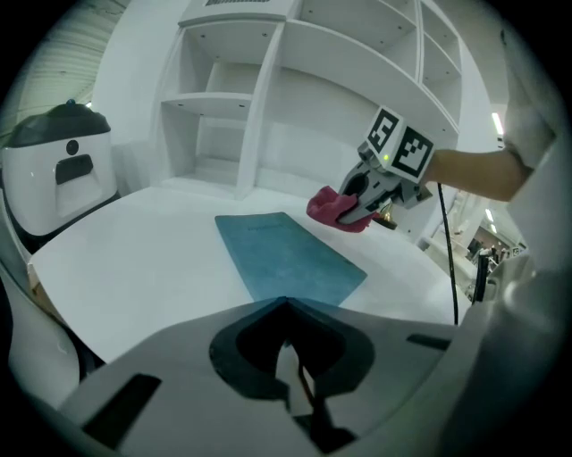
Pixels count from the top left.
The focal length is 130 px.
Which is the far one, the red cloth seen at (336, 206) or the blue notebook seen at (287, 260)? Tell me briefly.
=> The red cloth, I'd say.
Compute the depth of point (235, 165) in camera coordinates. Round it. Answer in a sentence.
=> It's 51 centimetres away.
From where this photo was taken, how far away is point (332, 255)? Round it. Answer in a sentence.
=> That's 20 centimetres.
